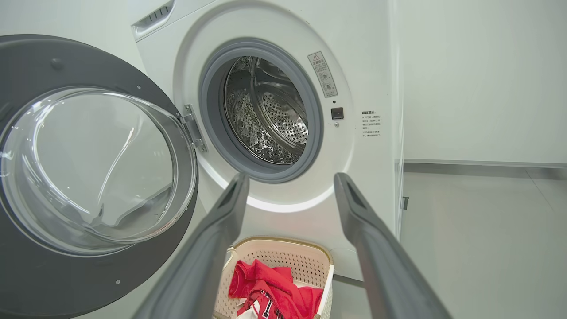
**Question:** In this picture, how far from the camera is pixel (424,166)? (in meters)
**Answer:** 1.053

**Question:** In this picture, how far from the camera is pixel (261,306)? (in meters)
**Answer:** 0.461

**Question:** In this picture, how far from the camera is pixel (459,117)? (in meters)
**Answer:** 0.780

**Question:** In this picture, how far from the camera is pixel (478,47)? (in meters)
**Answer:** 0.655

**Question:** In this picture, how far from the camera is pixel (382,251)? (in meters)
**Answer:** 0.070

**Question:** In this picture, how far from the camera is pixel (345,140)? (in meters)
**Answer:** 0.423

